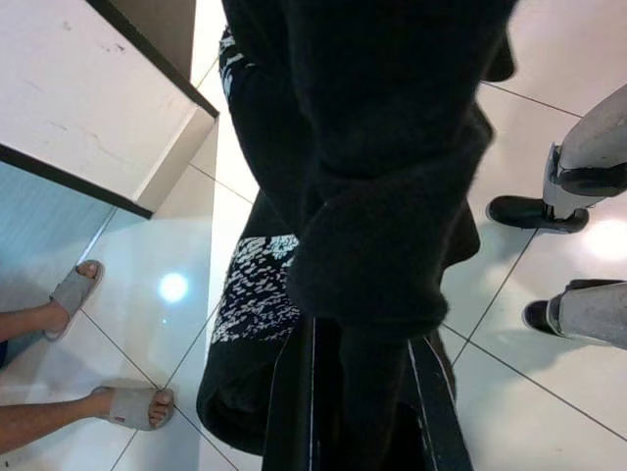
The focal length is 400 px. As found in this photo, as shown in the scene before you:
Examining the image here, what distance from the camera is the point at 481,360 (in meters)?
0.82

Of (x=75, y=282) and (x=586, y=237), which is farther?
(x=75, y=282)

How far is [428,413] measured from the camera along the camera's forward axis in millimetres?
65

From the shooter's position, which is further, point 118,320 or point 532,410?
point 118,320

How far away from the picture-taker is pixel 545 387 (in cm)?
76.4

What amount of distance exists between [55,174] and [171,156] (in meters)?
0.30

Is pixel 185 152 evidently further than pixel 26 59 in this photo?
Yes

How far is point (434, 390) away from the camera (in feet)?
0.22

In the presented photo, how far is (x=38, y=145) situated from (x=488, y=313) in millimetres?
1015

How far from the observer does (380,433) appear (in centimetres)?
6.6

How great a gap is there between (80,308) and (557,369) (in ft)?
4.21

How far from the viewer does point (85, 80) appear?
85.0 cm

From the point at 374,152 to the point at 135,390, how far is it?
3.917 feet

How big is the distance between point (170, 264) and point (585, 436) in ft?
3.42

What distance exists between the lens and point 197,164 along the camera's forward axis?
1190 mm

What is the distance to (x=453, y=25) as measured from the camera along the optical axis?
0.200 ft

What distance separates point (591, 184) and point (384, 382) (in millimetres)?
533

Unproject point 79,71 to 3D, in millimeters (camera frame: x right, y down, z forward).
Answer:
(-499, -351, 835)

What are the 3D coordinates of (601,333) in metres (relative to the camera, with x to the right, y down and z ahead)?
(0.328, 0.110, 0.452)

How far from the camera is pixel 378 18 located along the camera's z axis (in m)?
0.06

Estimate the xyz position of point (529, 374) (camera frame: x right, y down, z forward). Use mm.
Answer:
(424, 272, 781)
